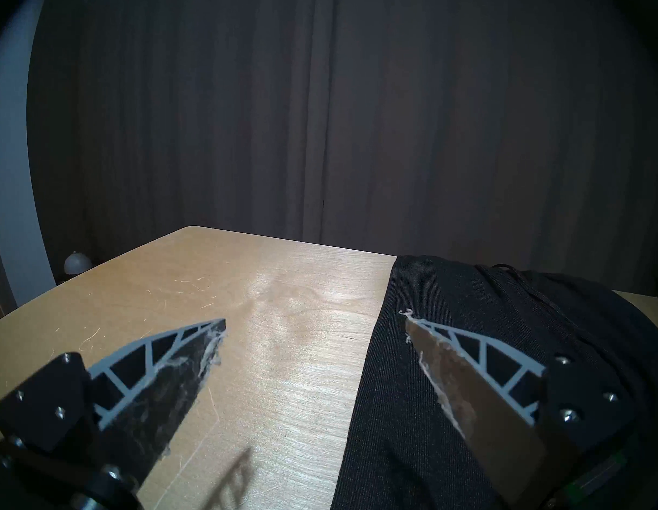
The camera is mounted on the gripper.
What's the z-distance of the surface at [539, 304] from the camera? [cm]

Roughly 31.5 centimetres

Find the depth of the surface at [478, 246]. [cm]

Roughly 106.4 centimetres

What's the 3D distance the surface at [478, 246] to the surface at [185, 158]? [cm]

Roughly 139.8 centimetres

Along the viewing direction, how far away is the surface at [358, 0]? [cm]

Roughly 81.1 centimetres

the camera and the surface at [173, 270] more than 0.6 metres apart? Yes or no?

No

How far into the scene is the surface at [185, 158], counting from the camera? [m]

Roughly 1.201 metres

